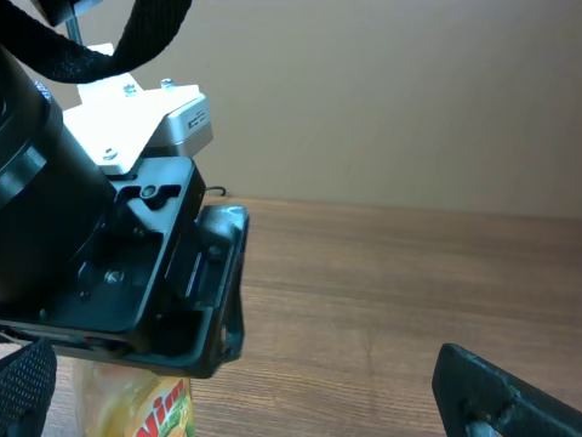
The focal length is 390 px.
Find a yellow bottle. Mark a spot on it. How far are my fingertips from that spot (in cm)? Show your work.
Where the fingertips would meet: pixel (243, 362), depth ≈ 9.5 cm
Yellow bottle: pixel (133, 404), depth ≈ 16.5 cm
Ahead = object depth − fingertip depth = 16.5 − 9.5 = 7.0 cm
Right of the fingertips ≈ -4.6 cm
Down from the fingertips ≈ 4.4 cm
Straight-line distance = √(ahead² + right² + down²) = √(7.0² + (-4.6)² + 4.4²) = 9.5 cm
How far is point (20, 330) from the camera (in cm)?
11.4
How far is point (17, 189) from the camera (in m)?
0.096
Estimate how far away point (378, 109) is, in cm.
54.3
